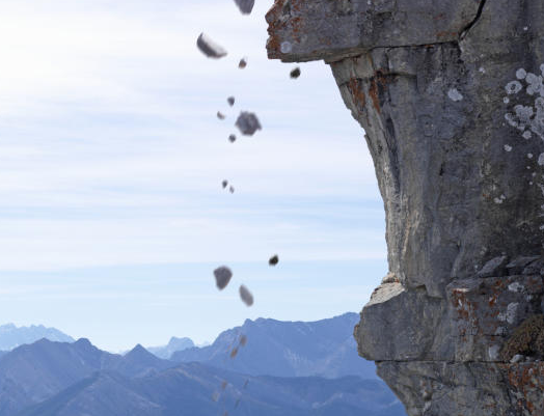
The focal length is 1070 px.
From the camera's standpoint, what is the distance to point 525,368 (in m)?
12.5

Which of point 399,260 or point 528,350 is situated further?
point 399,260

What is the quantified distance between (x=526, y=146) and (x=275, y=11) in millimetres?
3765

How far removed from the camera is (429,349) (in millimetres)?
14599

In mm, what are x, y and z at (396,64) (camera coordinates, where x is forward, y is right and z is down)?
(14080, 1633, -1882)

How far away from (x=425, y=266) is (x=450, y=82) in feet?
8.09

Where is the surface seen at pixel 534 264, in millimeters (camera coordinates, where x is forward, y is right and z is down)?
(13230, 3244, 693)

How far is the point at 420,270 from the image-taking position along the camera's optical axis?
47.5 ft

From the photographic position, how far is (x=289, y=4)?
14.3m

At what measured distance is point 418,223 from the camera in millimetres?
14370

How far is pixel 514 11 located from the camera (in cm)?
1365

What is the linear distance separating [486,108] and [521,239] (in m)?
1.75

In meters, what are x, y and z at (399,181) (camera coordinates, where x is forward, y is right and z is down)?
(14.69, 1.75, -0.37)

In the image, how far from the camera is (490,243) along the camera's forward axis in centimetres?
1377

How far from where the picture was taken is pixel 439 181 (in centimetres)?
1415

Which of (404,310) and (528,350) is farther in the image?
(404,310)

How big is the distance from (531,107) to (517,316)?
2745 mm

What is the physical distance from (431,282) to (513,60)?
310 centimetres

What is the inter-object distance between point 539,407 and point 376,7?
5.46 m

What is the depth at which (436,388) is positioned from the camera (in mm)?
14137
